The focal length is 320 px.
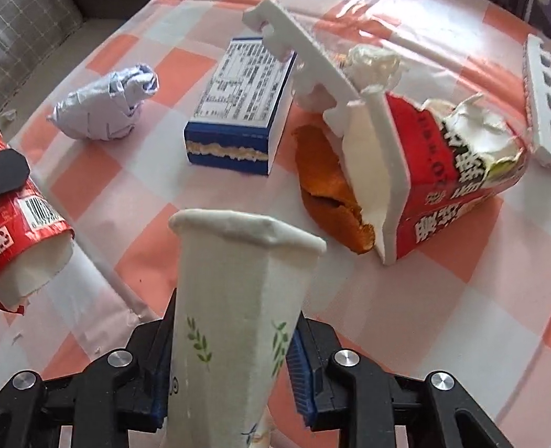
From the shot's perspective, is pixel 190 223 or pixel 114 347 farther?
pixel 114 347

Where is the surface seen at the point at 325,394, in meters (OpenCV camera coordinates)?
(0.013, 0.041, 0.071)

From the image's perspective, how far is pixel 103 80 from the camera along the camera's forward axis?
0.616 feet

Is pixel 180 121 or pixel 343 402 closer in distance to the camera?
pixel 343 402

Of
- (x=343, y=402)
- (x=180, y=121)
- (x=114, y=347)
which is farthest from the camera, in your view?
(x=180, y=121)

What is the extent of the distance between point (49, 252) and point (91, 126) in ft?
0.417

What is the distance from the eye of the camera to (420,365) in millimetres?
132

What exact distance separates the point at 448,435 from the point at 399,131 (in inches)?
3.51

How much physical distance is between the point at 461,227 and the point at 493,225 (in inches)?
0.82

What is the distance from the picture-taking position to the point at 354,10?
0.703ft

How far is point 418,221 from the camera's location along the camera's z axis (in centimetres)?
13.5

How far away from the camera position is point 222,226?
0.076m

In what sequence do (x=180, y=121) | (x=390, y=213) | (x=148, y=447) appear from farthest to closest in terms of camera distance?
(x=180, y=121) → (x=148, y=447) → (x=390, y=213)

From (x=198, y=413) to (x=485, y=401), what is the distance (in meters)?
0.138

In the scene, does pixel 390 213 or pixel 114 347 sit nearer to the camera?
pixel 390 213

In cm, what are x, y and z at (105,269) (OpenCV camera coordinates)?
(-10.7, 3.0, 18.4)

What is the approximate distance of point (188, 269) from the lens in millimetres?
80

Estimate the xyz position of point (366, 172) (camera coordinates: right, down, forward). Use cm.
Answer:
(3.7, -2.0, 12.5)

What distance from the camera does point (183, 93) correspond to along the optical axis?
226mm

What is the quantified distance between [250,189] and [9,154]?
0.422ft

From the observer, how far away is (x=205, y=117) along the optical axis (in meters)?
0.189

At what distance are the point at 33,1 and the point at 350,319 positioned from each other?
4.451 feet

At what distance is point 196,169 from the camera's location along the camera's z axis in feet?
0.648
